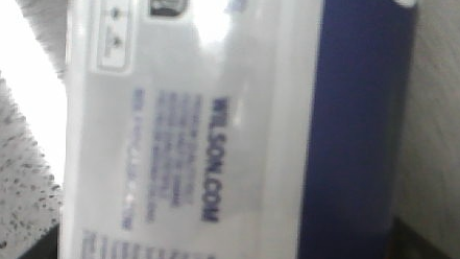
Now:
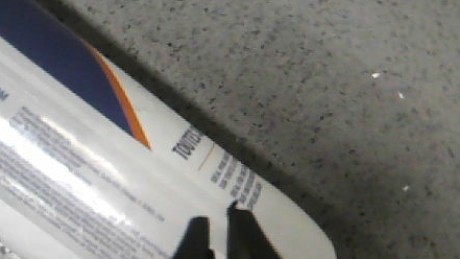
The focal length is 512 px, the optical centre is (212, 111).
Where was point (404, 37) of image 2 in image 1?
out of view
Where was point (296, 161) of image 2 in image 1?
hidden
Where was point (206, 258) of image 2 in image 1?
on the gripper
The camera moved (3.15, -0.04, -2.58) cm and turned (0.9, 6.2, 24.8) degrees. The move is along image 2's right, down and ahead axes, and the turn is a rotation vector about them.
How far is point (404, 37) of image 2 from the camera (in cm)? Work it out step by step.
In image 1: out of view, so can't triangulate
Estimated depth ≈ 24.8 cm
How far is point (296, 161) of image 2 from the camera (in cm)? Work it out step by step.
In image 1: hidden, so can't triangulate
Estimated depth ≈ 23.6 cm
